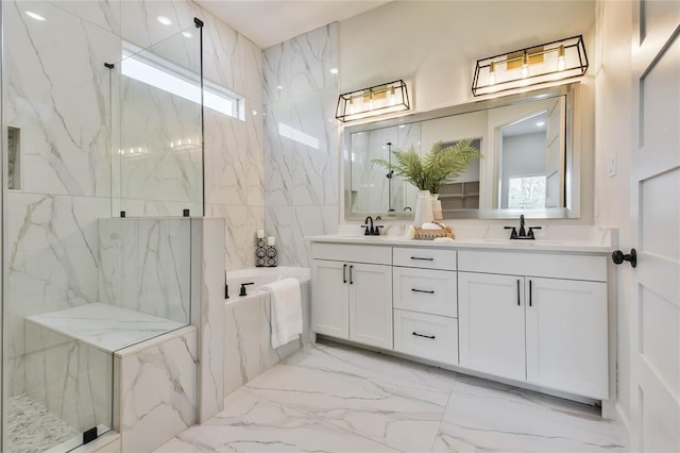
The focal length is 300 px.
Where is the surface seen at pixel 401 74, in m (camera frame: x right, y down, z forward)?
(0.54, -1.34, 2.69)

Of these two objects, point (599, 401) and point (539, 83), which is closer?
point (599, 401)

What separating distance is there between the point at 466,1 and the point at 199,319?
2949 millimetres

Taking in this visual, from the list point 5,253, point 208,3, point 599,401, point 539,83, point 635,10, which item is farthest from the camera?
point 208,3

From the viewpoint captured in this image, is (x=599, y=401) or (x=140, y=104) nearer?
(x=599, y=401)

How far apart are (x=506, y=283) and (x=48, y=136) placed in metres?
2.93

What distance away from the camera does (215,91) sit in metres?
2.94

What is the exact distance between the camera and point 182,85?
216cm

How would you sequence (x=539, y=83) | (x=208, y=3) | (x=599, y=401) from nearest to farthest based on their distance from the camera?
(x=599, y=401) < (x=539, y=83) < (x=208, y=3)

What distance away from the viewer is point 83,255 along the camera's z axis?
2043 millimetres

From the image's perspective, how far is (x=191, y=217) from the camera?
5.48 ft

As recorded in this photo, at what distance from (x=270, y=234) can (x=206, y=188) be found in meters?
0.84

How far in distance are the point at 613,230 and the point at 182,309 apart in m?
2.27

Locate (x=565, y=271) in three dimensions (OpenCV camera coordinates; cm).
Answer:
(122, 24, 164)

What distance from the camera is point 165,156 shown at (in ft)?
7.00

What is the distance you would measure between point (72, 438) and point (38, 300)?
990 mm

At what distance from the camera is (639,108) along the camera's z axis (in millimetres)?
876

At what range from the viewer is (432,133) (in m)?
2.53

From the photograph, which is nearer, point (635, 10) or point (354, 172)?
point (635, 10)

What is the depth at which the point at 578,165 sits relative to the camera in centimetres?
200

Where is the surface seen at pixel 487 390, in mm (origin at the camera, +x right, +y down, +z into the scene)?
(898, 1002, 1850)

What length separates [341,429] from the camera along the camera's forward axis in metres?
1.52

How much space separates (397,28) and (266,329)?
2.74m
